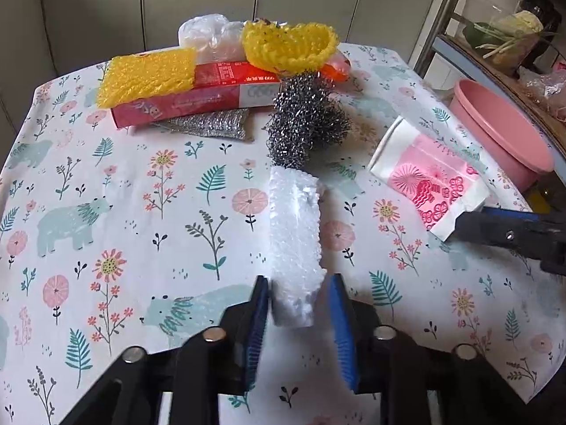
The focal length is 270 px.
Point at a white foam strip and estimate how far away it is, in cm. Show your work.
Pixel: (294, 237)
Opposite edges: (270, 246), (320, 247)
Size in the image = √((320 − 270)² + (247 − 246)²) = 50 px
Physical size ≈ 2.6 cm
Depth = focal length × physical size / size in the image = 270 × 2.6 / 50 = 14.0 cm
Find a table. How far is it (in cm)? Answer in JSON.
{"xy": [81, 179], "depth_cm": 15.4}
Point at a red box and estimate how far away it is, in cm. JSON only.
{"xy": [196, 100], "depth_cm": 18.8}
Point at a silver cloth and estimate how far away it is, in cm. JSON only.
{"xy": [210, 124], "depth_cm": 19.4}
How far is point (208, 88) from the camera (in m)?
0.185
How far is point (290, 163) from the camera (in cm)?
17.6
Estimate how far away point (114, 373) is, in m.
0.054
